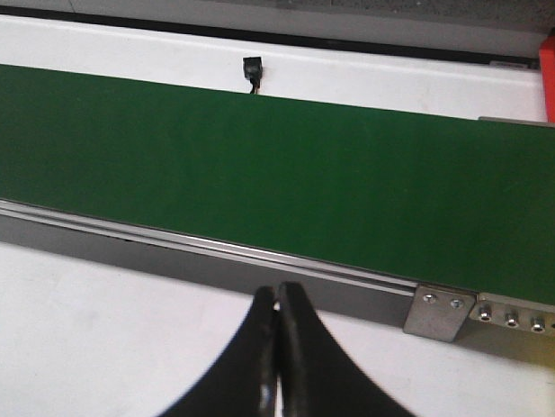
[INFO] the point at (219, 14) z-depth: 53.8 centimetres.
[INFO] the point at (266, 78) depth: 50.6 centimetres.
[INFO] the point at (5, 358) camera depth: 33.3 centimetres.
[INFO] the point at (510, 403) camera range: 28.6 centimetres.
